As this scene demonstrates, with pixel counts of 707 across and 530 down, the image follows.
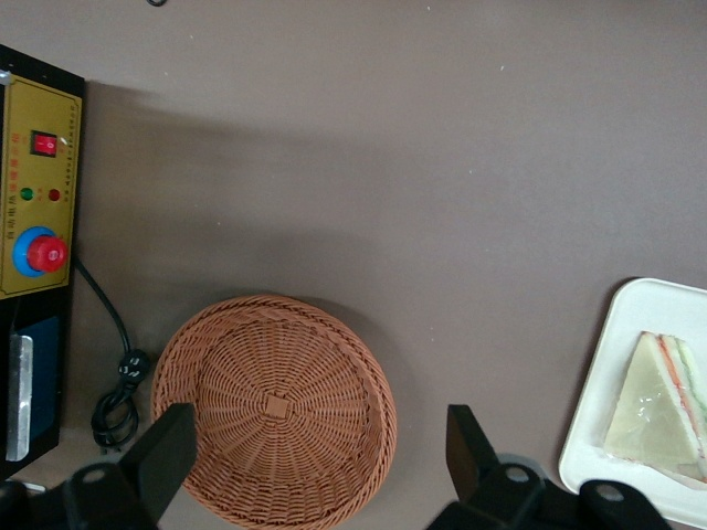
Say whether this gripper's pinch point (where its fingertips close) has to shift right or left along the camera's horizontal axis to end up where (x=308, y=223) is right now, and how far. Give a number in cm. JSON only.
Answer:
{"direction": "left", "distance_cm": 4.4}

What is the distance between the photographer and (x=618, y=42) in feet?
1.44

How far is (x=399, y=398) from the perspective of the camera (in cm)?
52.3

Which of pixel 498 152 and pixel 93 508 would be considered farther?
pixel 498 152

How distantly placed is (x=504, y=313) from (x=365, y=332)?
163 mm

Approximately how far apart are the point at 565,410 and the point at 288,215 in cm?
39.7

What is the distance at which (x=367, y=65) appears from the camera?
474 mm

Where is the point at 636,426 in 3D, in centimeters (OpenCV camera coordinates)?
(32.0, 17.8, 48.5)

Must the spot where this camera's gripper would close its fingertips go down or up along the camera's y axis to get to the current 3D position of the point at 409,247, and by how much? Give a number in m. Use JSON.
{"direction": "up", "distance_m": 0.079}

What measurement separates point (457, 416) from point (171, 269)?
485 millimetres

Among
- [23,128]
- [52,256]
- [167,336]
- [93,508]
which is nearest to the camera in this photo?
[93,508]

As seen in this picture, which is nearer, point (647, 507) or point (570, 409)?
point (647, 507)

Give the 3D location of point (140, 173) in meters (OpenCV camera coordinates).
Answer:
(-0.266, -0.120, 0.525)

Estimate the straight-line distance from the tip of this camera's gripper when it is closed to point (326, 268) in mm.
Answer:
353

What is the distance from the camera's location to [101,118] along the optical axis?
522 millimetres

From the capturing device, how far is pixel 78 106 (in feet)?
1.65

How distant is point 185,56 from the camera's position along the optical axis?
19.64 inches

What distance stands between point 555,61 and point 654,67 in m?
0.10

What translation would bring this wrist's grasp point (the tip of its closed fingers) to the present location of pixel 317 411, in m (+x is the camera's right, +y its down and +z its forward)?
(-0.035, 0.118, 0.356)

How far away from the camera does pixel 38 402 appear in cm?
51.6

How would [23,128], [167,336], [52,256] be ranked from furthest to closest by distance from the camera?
1. [167,336]
2. [52,256]
3. [23,128]

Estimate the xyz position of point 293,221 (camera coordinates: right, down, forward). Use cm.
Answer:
(-7.5, -5.9, 50.9)

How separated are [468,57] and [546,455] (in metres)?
0.47

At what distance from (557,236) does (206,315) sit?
1.314 feet

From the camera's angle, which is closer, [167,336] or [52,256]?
[52,256]

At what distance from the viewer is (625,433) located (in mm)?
489

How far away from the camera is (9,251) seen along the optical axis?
447mm
